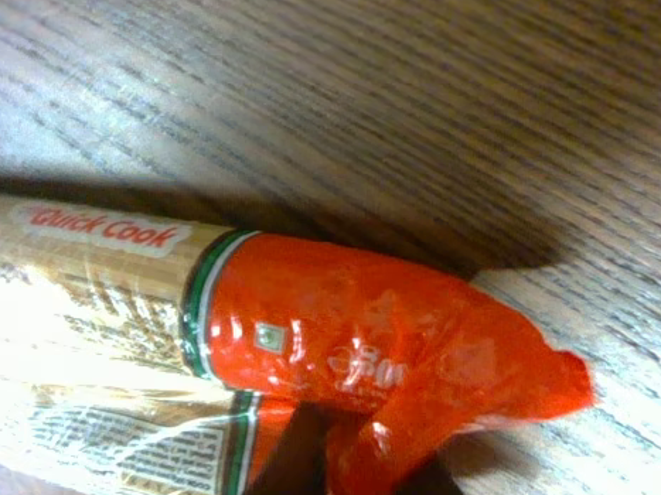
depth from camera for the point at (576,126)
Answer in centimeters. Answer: The point at (576,126) has a depth from the camera of 6.9 centimeters.
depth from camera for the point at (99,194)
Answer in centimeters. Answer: The point at (99,194) has a depth from the camera of 12.0 centimeters.
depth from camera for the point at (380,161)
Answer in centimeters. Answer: The point at (380,161) has a depth from the camera of 8.4 centimeters.
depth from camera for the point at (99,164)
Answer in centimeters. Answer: The point at (99,164) has a depth from the camera of 11.5 centimeters.
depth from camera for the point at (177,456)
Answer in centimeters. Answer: The point at (177,456) has a depth from the camera of 10.2 centimeters.
